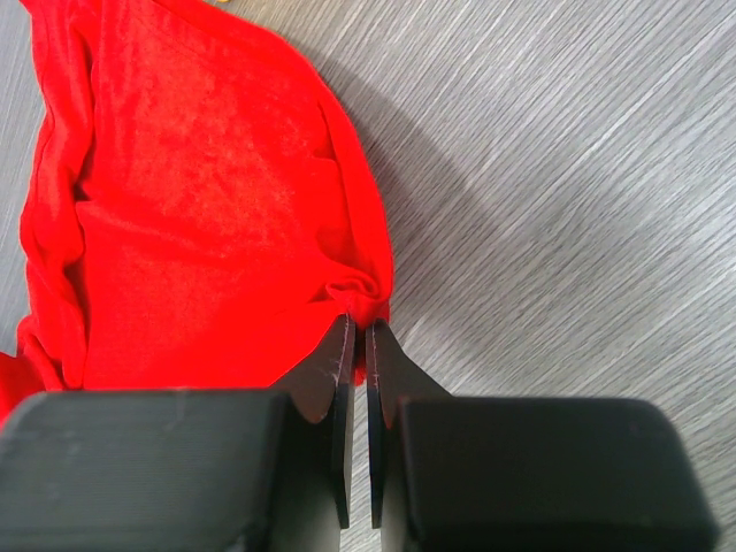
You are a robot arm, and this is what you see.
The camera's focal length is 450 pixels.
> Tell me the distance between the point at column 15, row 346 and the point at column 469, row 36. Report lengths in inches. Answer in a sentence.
I get 19.5 in.
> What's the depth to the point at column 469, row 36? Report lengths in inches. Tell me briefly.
7.9 in from the camera.
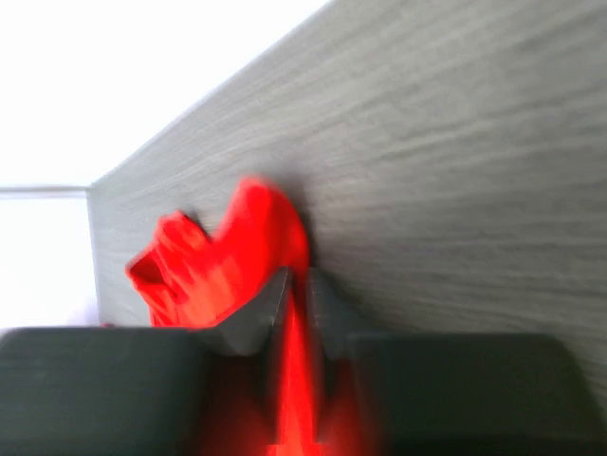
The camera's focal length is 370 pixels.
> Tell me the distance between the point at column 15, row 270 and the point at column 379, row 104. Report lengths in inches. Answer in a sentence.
I get 31.5 in.
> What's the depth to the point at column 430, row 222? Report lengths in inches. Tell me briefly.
4.2 in from the camera.
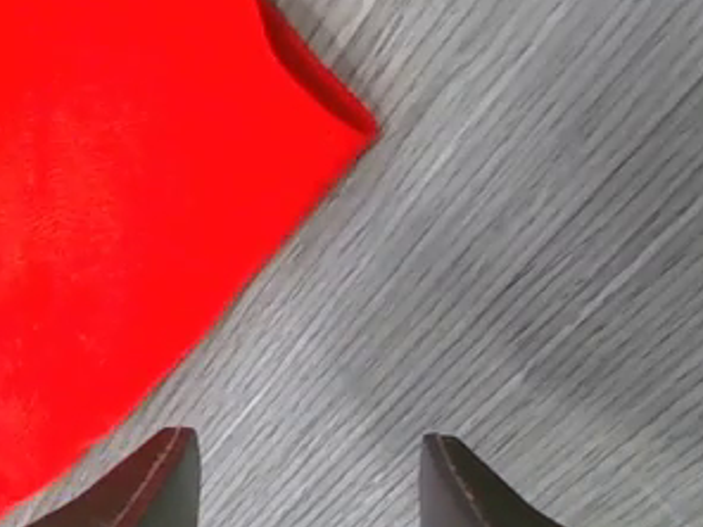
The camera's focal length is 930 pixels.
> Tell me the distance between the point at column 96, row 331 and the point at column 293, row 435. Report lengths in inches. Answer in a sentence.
I get 2.2 in.
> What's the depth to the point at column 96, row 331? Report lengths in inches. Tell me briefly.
8.5 in from the camera.
